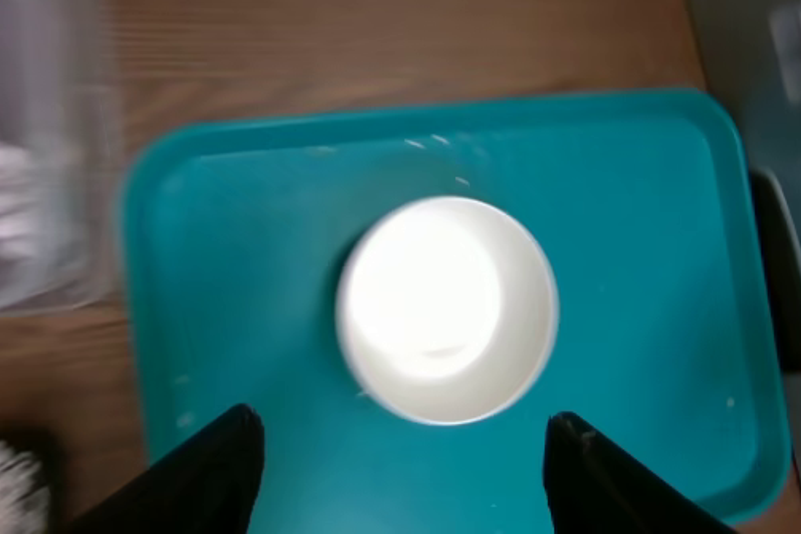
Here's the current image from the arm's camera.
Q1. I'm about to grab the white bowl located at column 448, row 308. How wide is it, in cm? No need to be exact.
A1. Something like 13 cm.

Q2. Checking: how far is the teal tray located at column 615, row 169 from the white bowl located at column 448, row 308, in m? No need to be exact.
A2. About 0.16 m.

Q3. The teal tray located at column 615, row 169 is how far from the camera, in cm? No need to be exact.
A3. Around 36 cm.

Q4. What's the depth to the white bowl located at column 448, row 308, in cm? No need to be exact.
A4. Looks like 32 cm.

